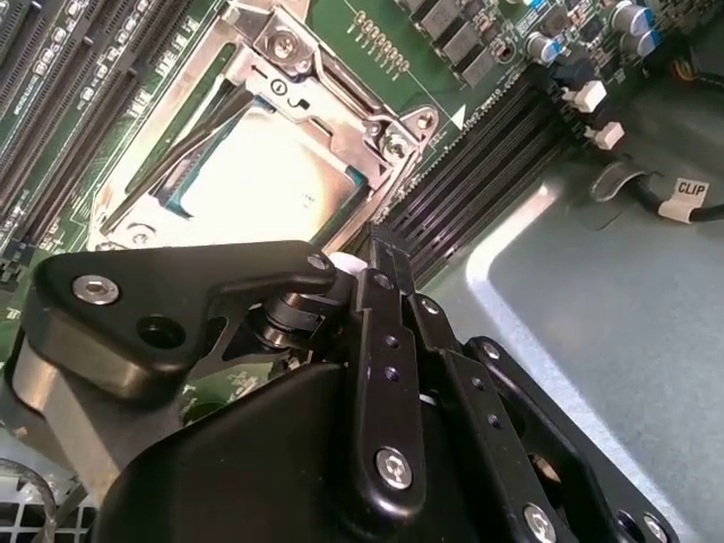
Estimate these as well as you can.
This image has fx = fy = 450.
Out of point (432, 442) and the cpu at pixel (265, 180), the one further from the camera is the cpu at pixel (265, 180).
Out of point (608, 48) and point (130, 85), the one further from the camera is point (608, 48).
Out of point (422, 50) and point (223, 502), the one further from the camera is point (422, 50).
As far as I can tell, point (371, 463) is 6 centimeters from the camera.
